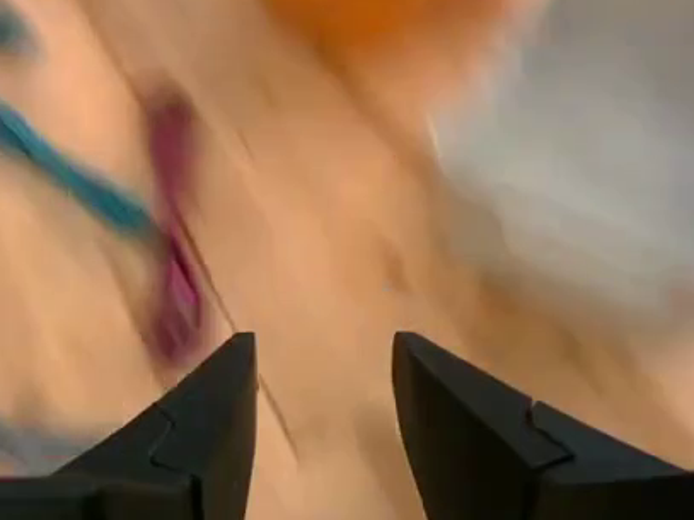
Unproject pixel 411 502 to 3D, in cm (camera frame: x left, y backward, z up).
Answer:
(-2.5, -22.2, -9.6)

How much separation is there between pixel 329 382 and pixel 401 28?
0.207m

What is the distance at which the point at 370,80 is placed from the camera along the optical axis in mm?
311

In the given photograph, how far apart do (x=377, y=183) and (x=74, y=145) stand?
179 mm

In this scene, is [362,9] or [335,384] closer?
[335,384]

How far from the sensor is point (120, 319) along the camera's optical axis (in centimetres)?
26.3

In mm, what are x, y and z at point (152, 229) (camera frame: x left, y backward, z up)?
(102, -282, 16)

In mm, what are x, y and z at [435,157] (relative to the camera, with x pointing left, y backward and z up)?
(-44, -287, 51)

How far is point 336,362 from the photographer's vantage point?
247 mm

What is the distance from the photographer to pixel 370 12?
1.027 feet

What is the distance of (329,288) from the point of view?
10.31 inches

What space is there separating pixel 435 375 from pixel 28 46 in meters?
0.381

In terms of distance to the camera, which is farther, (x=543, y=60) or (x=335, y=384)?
(x=543, y=60)

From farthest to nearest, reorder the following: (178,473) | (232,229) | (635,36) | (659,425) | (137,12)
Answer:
(137,12), (635,36), (232,229), (659,425), (178,473)

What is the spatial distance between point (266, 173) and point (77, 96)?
13.9cm

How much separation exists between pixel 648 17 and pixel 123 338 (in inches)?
12.35

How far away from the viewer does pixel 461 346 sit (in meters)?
0.247

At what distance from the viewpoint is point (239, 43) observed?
0.331 metres

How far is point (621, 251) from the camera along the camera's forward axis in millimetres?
257

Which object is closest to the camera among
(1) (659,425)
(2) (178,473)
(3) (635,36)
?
(2) (178,473)

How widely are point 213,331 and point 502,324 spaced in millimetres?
130

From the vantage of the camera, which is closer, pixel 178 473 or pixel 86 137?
pixel 178 473

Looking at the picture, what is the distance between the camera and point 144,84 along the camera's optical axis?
0.325 meters
